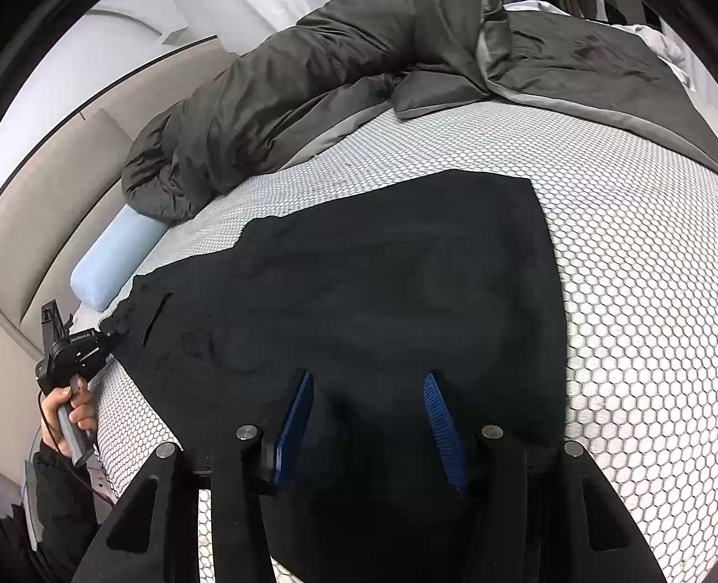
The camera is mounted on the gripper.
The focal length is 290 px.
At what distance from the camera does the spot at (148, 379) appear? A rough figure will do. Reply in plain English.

The distance between the lens and the spot at (148, 379) is 223 mm.

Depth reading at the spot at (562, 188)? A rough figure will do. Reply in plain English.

Along the camera's viewing axis, the spot at (562, 188) is 186 mm out.

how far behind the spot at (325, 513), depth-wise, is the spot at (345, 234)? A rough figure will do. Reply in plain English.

Compared with the spot at (325, 513), the spot at (345, 234) is farther from the lens by 135 mm.

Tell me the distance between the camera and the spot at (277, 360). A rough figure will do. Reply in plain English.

The distance from the camera to the spot at (277, 360) is 178 mm.

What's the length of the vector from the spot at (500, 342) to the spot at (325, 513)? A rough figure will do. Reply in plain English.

The vector from the spot at (500, 342) to the spot at (325, 513) has a length of 119 mm.

